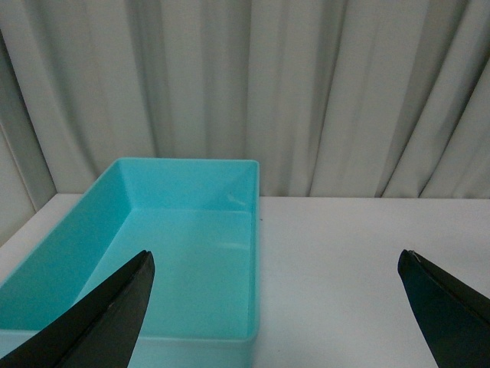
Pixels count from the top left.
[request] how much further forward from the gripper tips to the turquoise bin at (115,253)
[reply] About 10.8 in.
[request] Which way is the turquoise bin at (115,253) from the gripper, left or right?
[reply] Left.
